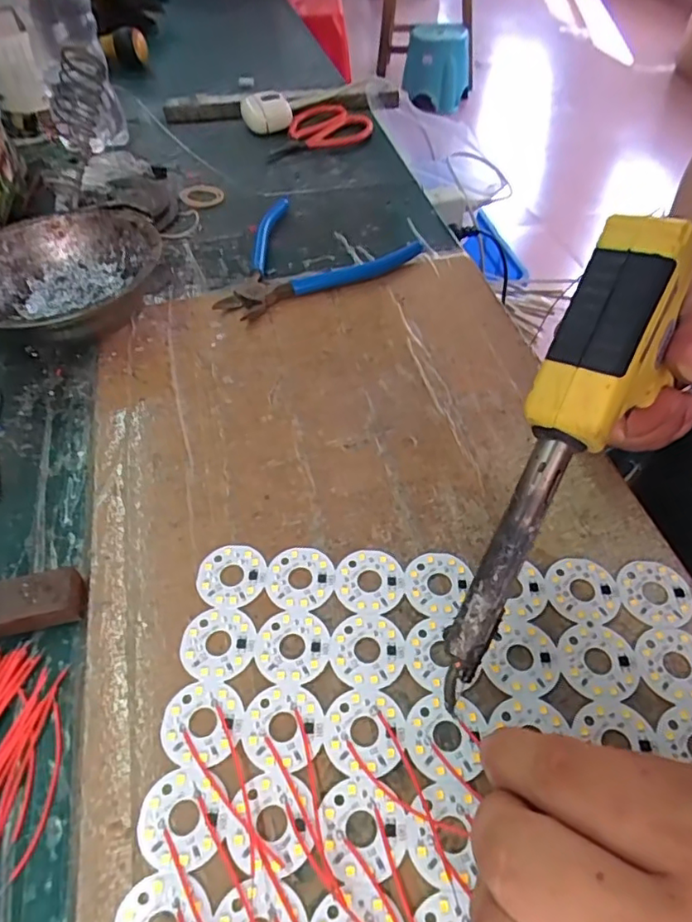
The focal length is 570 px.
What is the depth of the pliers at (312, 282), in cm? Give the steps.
Opposite edges: (214, 309), (419, 240)
Real size across the view ≈ 15.9 cm
Size in the image = √((419 − 214)² + (309 − 240)²) = 216 px
Distance = focal length × real size / size in the image = 570 × 15.9 / 216 = 42.0 cm
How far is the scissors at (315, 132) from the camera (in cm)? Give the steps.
Opposite edges: (271, 152), (372, 134)
Real size across the view ≈ 9.8 cm
Size in the image = √((372 − 271)² + (152 − 134)²) = 103 px
Distance = focal length × real size / size in the image = 570 × 9.8 / 103 = 54.2 cm
